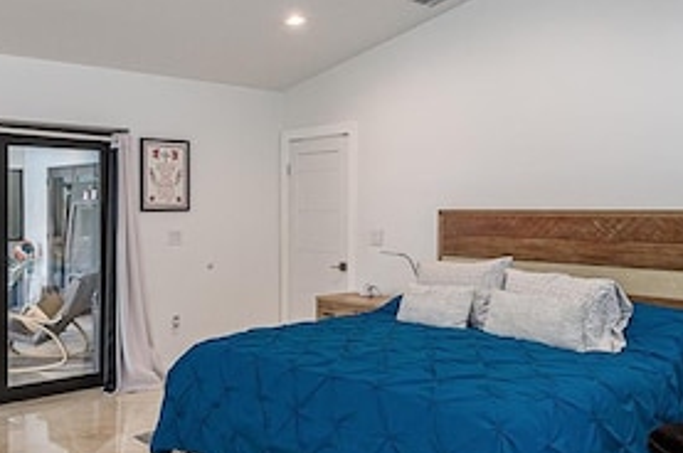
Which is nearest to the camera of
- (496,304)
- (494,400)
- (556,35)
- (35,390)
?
(494,400)

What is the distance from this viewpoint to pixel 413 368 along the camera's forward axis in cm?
308

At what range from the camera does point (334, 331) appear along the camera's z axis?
3.97 metres

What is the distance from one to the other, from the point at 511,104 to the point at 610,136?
726mm

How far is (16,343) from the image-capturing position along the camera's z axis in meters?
5.51

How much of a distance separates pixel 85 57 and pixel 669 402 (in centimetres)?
436

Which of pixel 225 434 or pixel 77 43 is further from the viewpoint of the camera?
pixel 77 43

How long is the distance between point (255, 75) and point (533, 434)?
176 inches

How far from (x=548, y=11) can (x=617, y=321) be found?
2078 mm

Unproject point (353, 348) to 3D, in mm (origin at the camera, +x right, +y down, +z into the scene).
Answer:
(59, 559, 3486)

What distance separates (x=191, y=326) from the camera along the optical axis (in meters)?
6.25

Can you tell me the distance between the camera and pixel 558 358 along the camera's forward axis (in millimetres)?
3279

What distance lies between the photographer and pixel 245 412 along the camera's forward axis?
10.8 ft

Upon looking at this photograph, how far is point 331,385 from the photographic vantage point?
2.96 meters

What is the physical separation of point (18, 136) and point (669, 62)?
4.29 metres

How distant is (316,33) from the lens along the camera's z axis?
5.42 m

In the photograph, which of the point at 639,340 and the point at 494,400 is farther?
the point at 639,340

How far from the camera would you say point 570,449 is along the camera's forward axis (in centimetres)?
256

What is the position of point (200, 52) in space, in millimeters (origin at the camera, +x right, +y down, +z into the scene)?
(-1018, -1265, 5575)

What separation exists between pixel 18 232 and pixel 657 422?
4.38m

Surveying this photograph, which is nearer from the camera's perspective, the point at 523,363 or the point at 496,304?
the point at 523,363

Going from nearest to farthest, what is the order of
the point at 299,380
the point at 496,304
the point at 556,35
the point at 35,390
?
the point at 299,380 → the point at 496,304 → the point at 556,35 → the point at 35,390

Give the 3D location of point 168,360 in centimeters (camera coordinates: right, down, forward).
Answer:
(-137, 108, 613)
